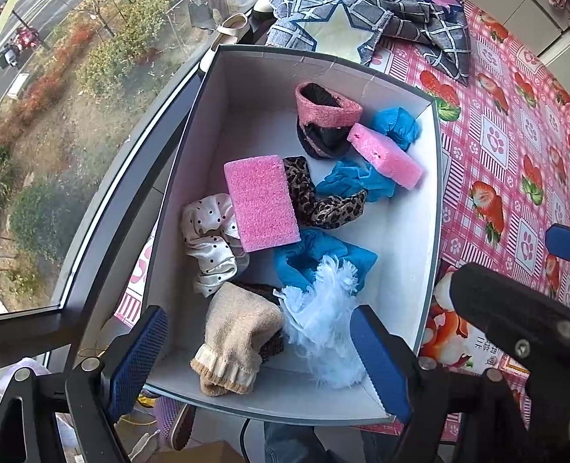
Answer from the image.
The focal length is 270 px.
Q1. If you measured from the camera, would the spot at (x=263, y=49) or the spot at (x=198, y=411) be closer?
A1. spot at (x=263, y=49)

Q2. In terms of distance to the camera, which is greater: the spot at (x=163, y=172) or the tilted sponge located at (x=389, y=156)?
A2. spot at (x=163, y=172)

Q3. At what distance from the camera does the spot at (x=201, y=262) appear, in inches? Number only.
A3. 8.0

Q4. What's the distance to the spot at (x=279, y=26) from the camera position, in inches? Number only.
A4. 11.0

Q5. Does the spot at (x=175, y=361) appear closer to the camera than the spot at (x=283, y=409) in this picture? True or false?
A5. False

